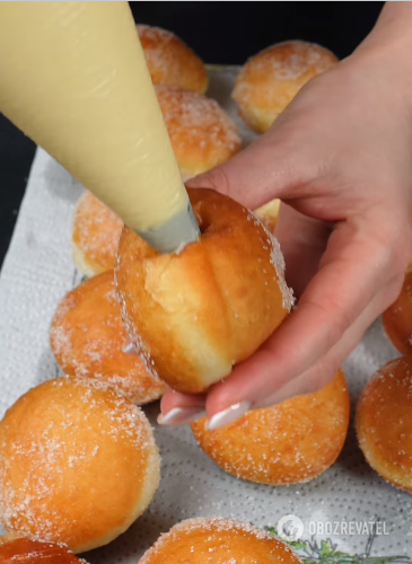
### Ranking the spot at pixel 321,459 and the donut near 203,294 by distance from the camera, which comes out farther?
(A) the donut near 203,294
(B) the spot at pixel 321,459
B

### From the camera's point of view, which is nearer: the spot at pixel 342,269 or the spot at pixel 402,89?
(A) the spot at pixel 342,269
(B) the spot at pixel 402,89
A

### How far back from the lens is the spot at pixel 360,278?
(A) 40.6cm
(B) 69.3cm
A

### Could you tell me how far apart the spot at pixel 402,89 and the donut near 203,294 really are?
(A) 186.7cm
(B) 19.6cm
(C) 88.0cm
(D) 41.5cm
B

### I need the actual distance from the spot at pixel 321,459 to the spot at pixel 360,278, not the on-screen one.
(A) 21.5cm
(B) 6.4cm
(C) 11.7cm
C

